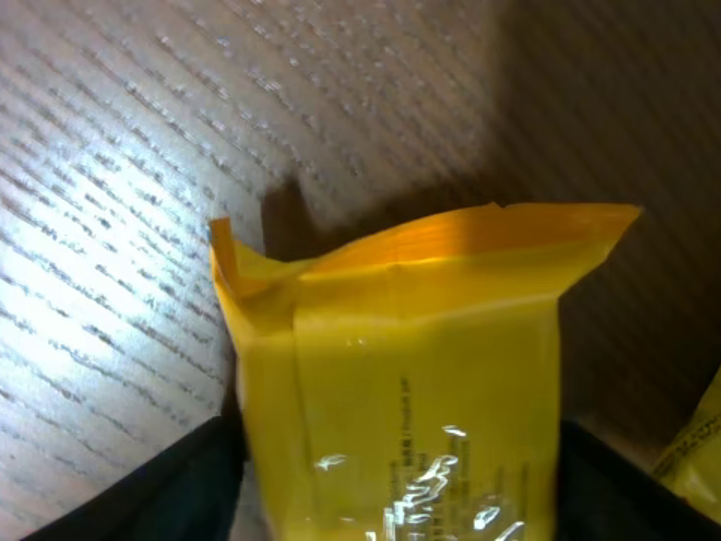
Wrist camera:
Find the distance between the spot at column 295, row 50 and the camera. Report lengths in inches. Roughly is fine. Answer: 3 inches
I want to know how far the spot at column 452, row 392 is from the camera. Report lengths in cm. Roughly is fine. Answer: 7 centimeters
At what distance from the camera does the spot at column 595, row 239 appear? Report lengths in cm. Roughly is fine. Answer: 7 centimeters
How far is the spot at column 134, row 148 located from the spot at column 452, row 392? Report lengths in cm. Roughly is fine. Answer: 6 centimeters
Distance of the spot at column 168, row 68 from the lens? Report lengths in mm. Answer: 76 millimeters
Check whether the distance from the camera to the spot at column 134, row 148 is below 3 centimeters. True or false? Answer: false
